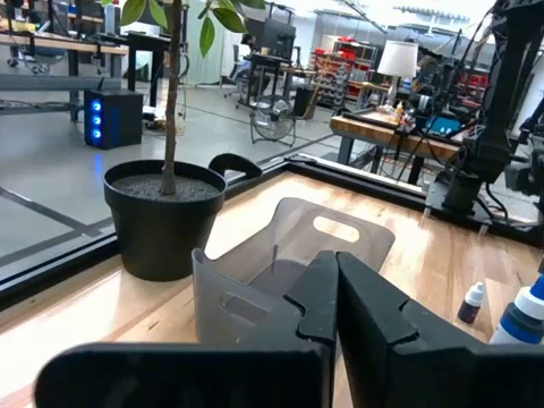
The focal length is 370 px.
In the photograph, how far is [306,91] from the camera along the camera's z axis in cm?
423.7

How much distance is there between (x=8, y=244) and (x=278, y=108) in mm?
2852

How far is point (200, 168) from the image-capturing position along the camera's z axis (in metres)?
0.44

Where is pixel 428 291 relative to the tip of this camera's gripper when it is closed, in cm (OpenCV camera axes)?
(17.9, 9.1, 33.9)

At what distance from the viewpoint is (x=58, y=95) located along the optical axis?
3.81 metres

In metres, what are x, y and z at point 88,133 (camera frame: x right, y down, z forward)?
(-1.456, -0.567, 3.083)

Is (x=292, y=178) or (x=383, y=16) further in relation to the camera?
(x=383, y=16)

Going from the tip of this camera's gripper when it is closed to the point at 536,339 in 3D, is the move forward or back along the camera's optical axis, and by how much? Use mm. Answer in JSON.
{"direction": "forward", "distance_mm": 178}

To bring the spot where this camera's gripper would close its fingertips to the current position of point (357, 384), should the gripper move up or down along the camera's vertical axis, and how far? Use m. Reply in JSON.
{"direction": "down", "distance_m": 0.019}

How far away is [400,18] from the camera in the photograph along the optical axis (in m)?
4.22

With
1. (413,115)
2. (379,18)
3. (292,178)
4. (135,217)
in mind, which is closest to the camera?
(135,217)

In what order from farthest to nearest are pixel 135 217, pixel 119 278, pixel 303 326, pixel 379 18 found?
1. pixel 379 18
2. pixel 119 278
3. pixel 135 217
4. pixel 303 326

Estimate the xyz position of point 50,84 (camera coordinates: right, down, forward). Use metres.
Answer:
(-1.641, -0.891, 2.892)

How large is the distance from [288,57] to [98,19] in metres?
2.06

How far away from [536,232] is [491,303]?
27.6 centimetres

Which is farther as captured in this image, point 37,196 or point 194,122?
point 194,122

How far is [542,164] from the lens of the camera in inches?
17.26

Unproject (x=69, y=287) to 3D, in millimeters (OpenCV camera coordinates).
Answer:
(-190, 79, 363)

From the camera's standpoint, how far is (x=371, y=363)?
0.222ft

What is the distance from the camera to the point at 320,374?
0.117 feet

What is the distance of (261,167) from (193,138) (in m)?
2.75

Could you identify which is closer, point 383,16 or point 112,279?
point 112,279

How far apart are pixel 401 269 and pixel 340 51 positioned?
4.50 metres

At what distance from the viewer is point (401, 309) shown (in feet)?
0.22

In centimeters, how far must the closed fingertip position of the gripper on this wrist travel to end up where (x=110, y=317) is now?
29.1

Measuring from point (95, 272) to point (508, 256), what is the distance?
60.3 cm

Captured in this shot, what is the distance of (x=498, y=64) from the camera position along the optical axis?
61.2 centimetres
